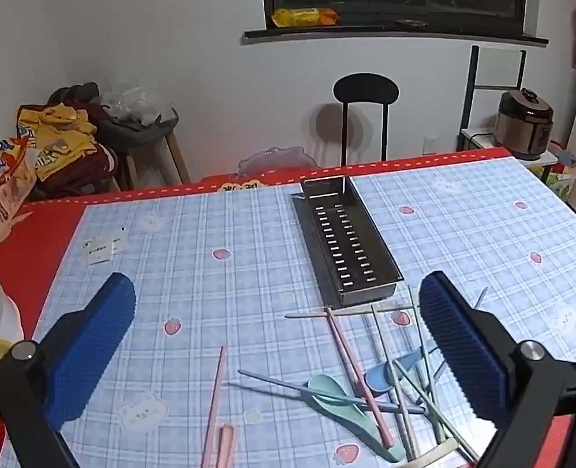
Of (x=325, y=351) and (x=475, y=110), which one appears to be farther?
(x=475, y=110)

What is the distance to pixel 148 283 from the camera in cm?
54.7

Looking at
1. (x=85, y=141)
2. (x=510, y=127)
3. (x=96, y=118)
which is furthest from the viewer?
(x=510, y=127)

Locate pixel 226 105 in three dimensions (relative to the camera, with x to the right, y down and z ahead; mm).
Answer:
(-250, -518, 1362)

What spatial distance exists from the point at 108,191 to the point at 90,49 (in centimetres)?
62.7

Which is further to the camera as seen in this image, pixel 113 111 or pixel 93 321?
pixel 113 111

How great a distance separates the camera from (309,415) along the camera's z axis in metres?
0.386

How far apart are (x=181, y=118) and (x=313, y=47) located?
2.008ft

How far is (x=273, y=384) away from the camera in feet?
1.375

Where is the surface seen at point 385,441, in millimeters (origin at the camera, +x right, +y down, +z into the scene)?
(105, 229, 330)

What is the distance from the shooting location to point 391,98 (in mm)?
1218

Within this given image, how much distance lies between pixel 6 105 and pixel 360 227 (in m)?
1.054

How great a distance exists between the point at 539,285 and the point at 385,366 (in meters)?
0.315

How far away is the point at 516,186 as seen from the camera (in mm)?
697

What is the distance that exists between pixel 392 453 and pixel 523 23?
2063mm

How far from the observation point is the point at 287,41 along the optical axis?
123.5cm

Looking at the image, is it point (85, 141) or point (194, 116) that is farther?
point (194, 116)

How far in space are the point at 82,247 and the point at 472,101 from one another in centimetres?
174.3

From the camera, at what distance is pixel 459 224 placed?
61.9 cm

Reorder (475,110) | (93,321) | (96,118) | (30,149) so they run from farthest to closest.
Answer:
(475,110) → (96,118) → (30,149) → (93,321)

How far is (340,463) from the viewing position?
1.102 feet

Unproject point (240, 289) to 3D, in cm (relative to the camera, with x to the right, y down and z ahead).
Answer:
(-7.2, 8.6, 53.9)

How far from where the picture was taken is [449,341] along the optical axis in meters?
0.095
